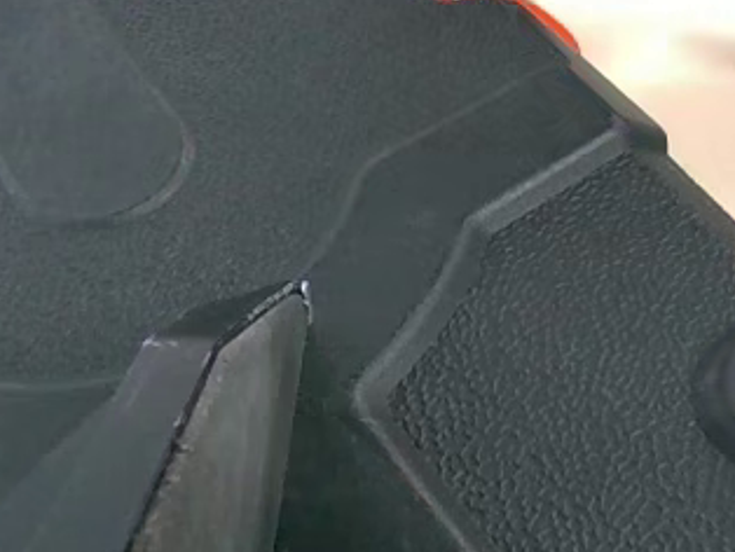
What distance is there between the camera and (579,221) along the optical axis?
0.395 feet

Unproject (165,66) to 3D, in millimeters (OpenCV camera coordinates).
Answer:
(-30, -32, 145)

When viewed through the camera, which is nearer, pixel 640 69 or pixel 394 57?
pixel 394 57

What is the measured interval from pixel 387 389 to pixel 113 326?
0.03 meters

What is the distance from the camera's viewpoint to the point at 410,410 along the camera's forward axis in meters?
0.11

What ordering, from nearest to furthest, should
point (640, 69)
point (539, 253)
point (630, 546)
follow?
point (630, 546)
point (539, 253)
point (640, 69)

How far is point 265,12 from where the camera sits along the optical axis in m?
0.15

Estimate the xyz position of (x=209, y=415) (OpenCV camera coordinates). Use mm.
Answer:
(-12, 11, 74)

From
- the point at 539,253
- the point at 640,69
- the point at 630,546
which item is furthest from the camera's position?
the point at 640,69

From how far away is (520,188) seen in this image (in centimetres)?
12.4

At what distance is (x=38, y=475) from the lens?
70 mm

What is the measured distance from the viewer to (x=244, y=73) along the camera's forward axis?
142 mm

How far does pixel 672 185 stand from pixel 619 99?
18 millimetres

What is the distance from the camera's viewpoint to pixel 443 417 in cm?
10.6

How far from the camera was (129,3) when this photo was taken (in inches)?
6.06

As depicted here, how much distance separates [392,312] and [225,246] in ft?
0.08

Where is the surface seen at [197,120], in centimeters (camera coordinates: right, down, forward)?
(-2.4, -2.2, 13.7)

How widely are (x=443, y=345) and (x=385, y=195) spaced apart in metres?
0.03

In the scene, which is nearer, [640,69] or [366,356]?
[366,356]

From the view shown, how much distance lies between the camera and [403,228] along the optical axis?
12.2cm

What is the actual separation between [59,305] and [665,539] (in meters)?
0.08

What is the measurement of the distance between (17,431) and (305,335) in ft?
0.11
